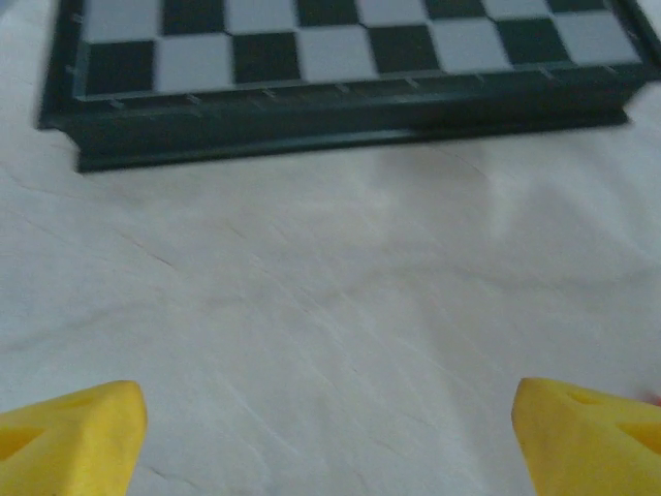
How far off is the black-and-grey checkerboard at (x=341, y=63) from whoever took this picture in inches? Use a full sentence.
The black-and-grey checkerboard at (x=341, y=63) has a depth from the camera of 9.2 inches.

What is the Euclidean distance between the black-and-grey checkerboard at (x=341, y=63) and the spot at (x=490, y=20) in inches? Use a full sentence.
In the real scene, the black-and-grey checkerboard at (x=341, y=63) and the spot at (x=490, y=20) are separated by 4.0 inches, point to point.

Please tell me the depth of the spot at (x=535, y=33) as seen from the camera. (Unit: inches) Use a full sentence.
The spot at (x=535, y=33) sits 9.7 inches from the camera.

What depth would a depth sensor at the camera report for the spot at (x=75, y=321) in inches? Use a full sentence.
From where the picture was taken, the spot at (x=75, y=321) is about 8.3 inches away.

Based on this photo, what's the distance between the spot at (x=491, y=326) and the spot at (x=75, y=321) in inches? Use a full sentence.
Going straight from the spot at (x=491, y=326) to the spot at (x=75, y=321) covers 8.7 inches.

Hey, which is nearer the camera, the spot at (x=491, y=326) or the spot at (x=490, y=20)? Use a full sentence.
Of the spot at (x=491, y=326) and the spot at (x=490, y=20), the lower depth value goes to the spot at (x=491, y=326).

